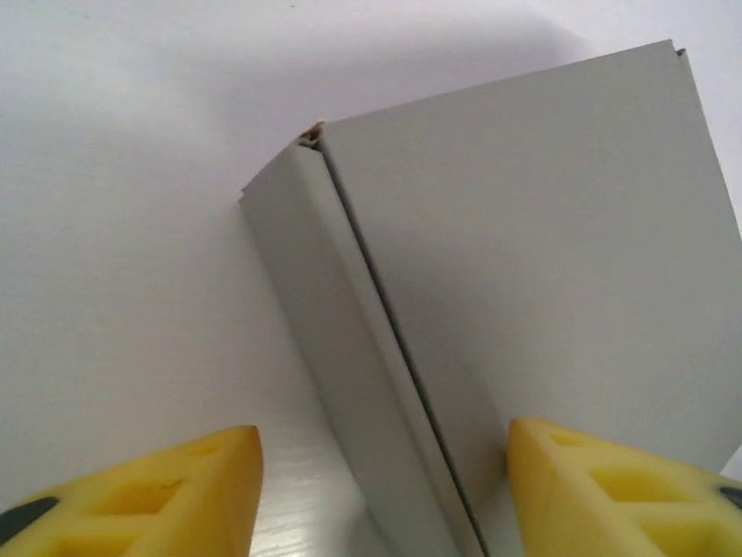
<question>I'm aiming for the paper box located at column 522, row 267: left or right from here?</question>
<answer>right</answer>
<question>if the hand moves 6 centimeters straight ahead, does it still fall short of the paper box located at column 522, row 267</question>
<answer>nope</answer>
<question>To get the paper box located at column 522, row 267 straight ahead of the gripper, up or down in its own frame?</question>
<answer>up</answer>
